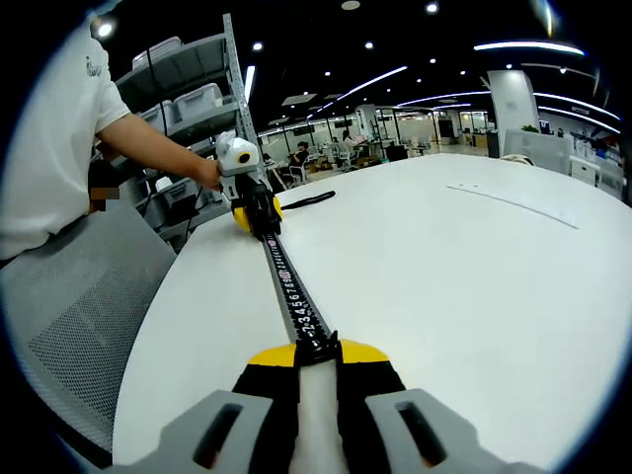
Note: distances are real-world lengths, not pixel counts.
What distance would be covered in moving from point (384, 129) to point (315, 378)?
629.9cm

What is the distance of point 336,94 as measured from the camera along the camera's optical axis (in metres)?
4.723

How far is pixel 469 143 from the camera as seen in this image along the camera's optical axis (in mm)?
4372

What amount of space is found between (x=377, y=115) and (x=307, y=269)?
6.391 metres

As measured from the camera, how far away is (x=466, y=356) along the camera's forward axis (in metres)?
0.088

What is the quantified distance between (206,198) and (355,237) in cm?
130.8

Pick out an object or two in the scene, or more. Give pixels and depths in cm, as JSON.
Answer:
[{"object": "blade", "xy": [297, 297], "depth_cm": 16.3}]

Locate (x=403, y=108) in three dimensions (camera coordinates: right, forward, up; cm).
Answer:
(254.7, 497.4, 411.6)

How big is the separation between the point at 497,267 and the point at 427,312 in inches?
3.63

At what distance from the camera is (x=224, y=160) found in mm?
342

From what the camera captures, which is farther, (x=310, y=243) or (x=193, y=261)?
(x=193, y=261)

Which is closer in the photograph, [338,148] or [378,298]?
[378,298]

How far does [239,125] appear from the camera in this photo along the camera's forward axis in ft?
4.463

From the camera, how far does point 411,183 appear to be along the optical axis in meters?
0.439

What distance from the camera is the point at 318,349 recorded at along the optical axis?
0.111m

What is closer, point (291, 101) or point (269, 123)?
point (291, 101)

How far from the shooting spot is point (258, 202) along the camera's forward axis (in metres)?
0.320

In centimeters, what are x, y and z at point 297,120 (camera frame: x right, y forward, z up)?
(-62.0, 526.6, 355.4)
